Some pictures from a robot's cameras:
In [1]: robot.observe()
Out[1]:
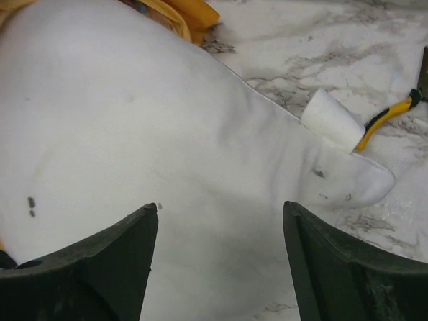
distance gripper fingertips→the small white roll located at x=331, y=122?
My estimate: 116 mm.

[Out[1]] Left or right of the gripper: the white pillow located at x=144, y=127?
Left, I think.

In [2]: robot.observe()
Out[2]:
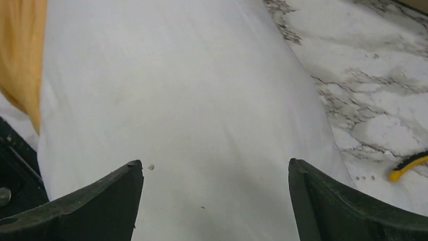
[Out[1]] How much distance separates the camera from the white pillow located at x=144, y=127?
Maybe 203 mm.

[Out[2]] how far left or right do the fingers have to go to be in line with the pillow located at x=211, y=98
Something like 6 mm left.

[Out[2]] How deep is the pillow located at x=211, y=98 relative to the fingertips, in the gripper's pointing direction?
The pillow located at x=211, y=98 is 75 mm ahead.

